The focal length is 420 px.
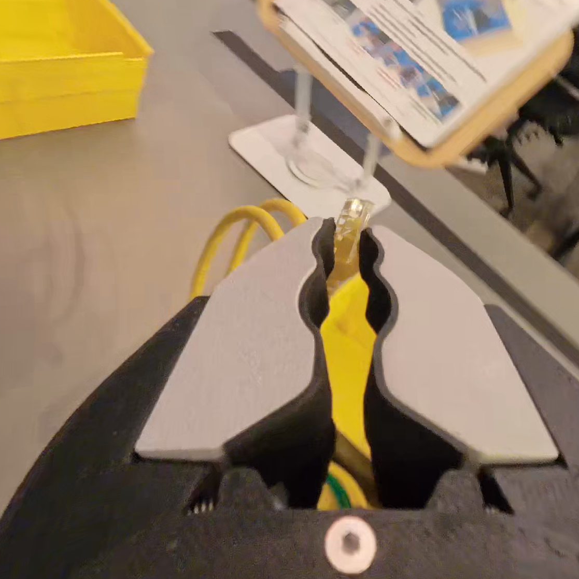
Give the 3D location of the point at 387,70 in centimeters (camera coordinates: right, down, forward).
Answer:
(11.8, -25.5, 45.3)

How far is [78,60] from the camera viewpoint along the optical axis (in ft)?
1.52

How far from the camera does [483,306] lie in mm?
87

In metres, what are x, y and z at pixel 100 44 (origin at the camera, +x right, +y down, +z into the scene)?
(-0.236, -0.321, 0.562)

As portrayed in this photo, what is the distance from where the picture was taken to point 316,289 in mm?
99

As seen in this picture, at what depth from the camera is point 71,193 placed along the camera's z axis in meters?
0.49

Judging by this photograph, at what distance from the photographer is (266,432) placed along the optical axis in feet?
0.23

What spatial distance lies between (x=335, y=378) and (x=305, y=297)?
36.9 cm

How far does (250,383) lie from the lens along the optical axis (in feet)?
0.25

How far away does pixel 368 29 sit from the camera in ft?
1.53

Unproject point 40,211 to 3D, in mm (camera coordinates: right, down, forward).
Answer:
(-248, -84, 469)

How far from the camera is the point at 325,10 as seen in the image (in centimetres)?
48.5

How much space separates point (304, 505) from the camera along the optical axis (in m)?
0.35

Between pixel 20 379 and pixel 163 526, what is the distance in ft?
1.25
